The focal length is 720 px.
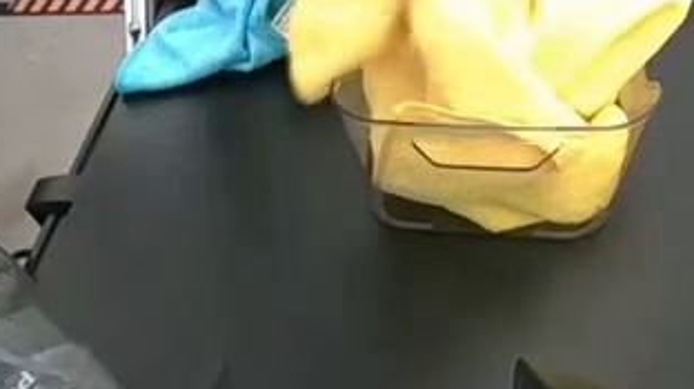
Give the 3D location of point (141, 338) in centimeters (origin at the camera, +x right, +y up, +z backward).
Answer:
(-12.9, -9.0, -43.8)

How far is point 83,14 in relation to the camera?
2.130 m

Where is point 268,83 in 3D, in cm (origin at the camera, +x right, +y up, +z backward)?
(-6.3, 8.6, -57.4)

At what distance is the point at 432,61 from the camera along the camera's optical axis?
384 mm

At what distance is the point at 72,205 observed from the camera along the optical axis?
0.519 meters

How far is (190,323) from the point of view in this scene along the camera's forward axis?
0.441 meters

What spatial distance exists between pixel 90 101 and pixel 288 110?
146.6 centimetres

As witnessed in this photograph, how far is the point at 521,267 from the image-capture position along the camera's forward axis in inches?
17.09

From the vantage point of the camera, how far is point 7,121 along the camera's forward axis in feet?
6.125

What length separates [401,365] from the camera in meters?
0.403

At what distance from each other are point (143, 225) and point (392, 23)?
226 millimetres

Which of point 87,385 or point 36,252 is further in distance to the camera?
point 36,252

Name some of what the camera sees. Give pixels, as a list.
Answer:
- clear basket (499, 185)

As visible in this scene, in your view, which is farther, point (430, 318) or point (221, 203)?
point (221, 203)

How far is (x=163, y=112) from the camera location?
57.0 cm

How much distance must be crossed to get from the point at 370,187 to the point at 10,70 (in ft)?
6.037

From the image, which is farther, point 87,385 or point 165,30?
point 165,30

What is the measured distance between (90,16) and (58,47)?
5.63 inches
